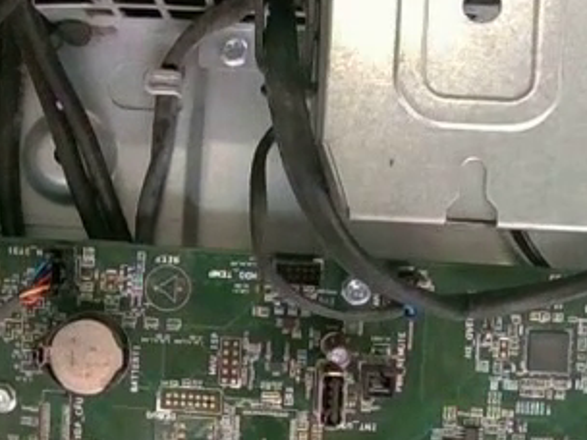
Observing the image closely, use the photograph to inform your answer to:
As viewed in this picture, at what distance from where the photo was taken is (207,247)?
0.206 metres

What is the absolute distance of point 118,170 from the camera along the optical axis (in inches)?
8.74

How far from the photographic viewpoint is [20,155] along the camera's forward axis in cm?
22.0

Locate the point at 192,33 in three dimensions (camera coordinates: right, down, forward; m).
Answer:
(-0.028, -0.050, 0.206)

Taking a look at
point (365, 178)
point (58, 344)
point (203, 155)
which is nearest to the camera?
point (365, 178)

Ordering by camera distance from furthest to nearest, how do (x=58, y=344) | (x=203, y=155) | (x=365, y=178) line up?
(x=203, y=155) → (x=58, y=344) → (x=365, y=178)

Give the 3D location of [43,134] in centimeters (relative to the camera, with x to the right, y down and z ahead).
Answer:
(-7.3, -2.5, 22.0)

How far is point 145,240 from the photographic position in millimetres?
216

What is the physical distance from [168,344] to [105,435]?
0.100 ft

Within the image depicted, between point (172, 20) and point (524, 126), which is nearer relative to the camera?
point (524, 126)

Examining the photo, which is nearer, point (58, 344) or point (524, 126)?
point (524, 126)

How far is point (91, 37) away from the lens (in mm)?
223

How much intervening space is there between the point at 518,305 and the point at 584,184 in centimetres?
7.9

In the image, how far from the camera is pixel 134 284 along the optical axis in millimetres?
205

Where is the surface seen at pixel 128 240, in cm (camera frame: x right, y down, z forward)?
(-4.7, 0.6, 21.7)

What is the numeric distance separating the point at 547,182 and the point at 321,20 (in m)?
0.046

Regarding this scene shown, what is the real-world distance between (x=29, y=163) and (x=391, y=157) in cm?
13.3

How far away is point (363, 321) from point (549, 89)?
3.79 inches

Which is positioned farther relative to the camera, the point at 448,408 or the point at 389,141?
the point at 448,408

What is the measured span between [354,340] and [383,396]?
16mm

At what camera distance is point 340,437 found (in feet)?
0.678

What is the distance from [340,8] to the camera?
0.411ft

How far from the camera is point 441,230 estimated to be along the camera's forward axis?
220mm
